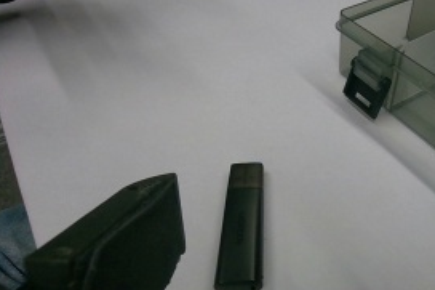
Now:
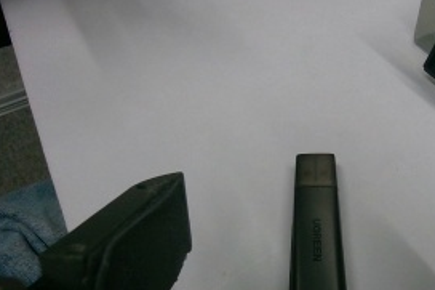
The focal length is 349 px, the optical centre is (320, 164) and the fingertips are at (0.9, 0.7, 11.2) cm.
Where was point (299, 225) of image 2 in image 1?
[228, 218]
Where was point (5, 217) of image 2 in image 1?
out of view
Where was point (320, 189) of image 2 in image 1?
[247, 190]
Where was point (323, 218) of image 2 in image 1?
[247, 212]
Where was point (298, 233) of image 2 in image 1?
[226, 224]
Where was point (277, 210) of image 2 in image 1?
[213, 209]
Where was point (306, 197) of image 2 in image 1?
[235, 197]
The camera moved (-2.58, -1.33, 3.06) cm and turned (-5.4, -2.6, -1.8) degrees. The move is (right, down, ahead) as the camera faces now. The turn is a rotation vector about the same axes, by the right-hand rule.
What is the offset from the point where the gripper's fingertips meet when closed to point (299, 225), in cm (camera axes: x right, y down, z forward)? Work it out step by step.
Match in image 1: (228, 218)
Lens distortion: small
Corrected for the turn = (228, 218) rotated by (5.4, 2.6, 1.8) degrees = (244, 182)
Parallax in x = 244 − 299 = -55 px
Pixels from centre = 244 − 320 = -76 px
Depth = (focal length × move right − pixels from centre × move ahead) ÷ parallax = (349 × (-2.58) − (-76) × 3.06) ÷ (-55) = (-900.42 − (-232.56)) ÷ (-55) = -667.86 ÷ (-55) = 12.1 cm
Right of the camera = (x − centre x) × depth ÷ focal length = (299 − 320) × 12.1 ÷ 349 = -0.7 cm
Down from the camera = (y − centre y) × depth ÷ focal length = (225 − 164) × 12.1 ÷ 349 = 2.1 cm
Offset = (right, down, depth) − fingertips = (-0.7, 2.1, 12.1) − (0.9, 0.7, 11.2) = (-1.6, 1.4, 0.9) cm
Would the fingertips close on that exact spot? maybe
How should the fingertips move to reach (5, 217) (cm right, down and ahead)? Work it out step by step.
Match in image 1: out of view, so can't triangulate
Depth by eye ≈ 22.9 cm
Right of the camera ≈ -20.9 cm
Down from the camera ≈ 3.5 cm
Offset = (right, down, depth) − fingertips = (-20.9, 3.5, 22.9) − (0.9, 0.7, 11.2) = (-21.8, 2.8, 11.7) cm
Would the fingertips close on that exact spot? no
